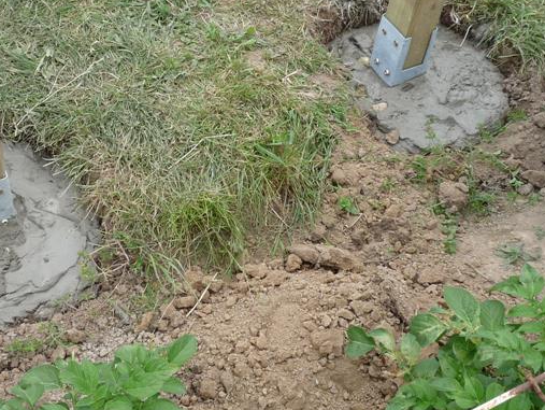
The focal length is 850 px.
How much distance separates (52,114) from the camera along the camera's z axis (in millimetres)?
2863

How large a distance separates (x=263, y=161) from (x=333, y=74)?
1.87 ft

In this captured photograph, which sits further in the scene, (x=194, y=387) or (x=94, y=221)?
(x=94, y=221)

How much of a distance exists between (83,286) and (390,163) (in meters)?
1.11

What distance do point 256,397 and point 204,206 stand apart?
68 centimetres

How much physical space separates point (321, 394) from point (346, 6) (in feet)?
5.58

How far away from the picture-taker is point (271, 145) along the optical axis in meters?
2.82

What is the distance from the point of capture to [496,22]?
3312mm

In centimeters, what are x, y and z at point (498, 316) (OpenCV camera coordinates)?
(51, 25, 197)

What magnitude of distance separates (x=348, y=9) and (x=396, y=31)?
0.37 m

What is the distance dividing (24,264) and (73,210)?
24 cm

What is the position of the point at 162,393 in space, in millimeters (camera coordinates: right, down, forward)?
(-290, 494, 2252)

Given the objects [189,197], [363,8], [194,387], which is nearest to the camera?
[194,387]

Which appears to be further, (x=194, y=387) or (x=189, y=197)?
(x=189, y=197)

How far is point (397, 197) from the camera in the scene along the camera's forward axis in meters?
2.81

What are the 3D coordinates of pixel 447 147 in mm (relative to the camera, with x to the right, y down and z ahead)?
(610, -200, 2989)

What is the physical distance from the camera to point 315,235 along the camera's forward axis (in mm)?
2700

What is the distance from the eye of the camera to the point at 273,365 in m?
2.23

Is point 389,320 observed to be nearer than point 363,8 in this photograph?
Yes

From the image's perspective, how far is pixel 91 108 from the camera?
2873 millimetres

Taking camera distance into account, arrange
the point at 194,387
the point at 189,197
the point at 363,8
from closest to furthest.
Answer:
the point at 194,387 < the point at 189,197 < the point at 363,8

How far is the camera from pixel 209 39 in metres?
3.13

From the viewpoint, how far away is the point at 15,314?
2.46m
